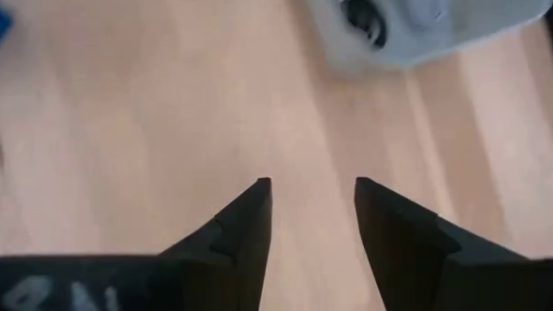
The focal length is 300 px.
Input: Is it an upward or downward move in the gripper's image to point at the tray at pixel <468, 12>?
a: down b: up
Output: b
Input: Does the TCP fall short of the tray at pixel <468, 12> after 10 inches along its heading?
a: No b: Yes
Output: a
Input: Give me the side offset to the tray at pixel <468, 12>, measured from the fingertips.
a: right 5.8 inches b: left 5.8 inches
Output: a
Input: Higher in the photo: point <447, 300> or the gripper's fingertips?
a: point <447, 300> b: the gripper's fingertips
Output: b
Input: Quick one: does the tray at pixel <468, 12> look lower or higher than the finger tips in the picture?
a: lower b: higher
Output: b
